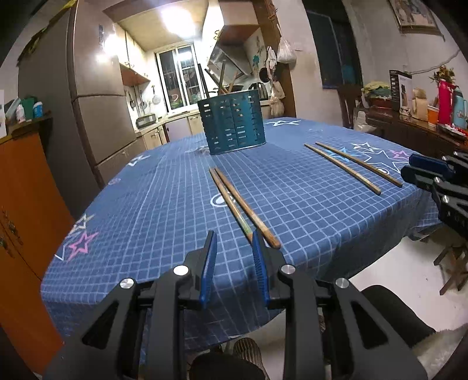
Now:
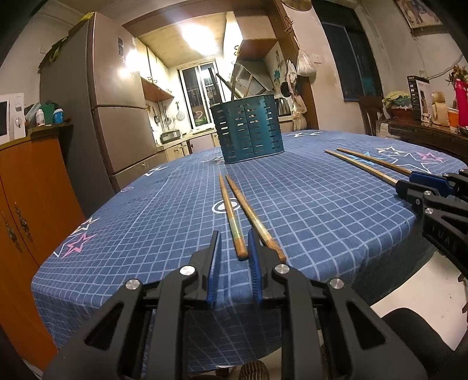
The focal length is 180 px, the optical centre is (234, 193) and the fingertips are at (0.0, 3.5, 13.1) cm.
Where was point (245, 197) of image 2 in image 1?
[238, 191]
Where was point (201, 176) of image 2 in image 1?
[190, 168]
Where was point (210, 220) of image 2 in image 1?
[211, 215]
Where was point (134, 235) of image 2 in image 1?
[141, 231]
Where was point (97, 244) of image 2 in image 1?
[104, 242]
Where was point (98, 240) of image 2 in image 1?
[103, 238]
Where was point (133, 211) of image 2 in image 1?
[131, 206]
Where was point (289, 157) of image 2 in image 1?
[271, 149]
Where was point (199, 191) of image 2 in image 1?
[192, 184]
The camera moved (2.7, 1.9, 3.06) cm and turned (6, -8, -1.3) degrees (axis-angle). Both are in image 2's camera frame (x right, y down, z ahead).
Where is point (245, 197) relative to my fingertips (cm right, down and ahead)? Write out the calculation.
Same point in image 1: (238, 191)
Lens distortion: small
With the camera's turn undone = (238, 191) rotated by (-6, 8, 1.3) degrees = (263, 210)
Parallax in x = 263 − 245 = 18 px
Pixels from centre = 263 − 234 = 29 px
Depth = (focal length × move right − pixels from centre × move ahead) / parallax = (180 × 2.7 − 29 × 3.06) / 18 = (486 − 88.74) / 18 = 397.26 / 18 = 22.1 cm
Right of the camera = (x − centre x) × depth / focal length = (245 − 234) × 22.1 / 180 = 1.4 cm
Down from the camera = (y − centre y) × depth / focal length = (197 − 193) × 22.1 / 180 = 0.5 cm
Offset = (right, down, depth) − fingertips = (1.4, 0.5, 22.1) − (0.0, 3.5, 13.1) = (1.4, -3.0, 9.0) cm
Between the fingers? no
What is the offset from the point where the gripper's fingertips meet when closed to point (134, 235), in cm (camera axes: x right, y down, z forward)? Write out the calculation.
Same point in image 1: (141, 231)
Lens distortion: too large to triangulate
Depth ≈ 18.5 cm
Right of the camera ≈ -11.8 cm
Down from the camera ≈ 5.0 cm
Offset = (right, down, depth) − fingertips = (-11.8, 5.0, 18.5) − (0.0, 3.5, 13.1) = (-11.8, 1.5, 5.4) cm
Between the fingers? no
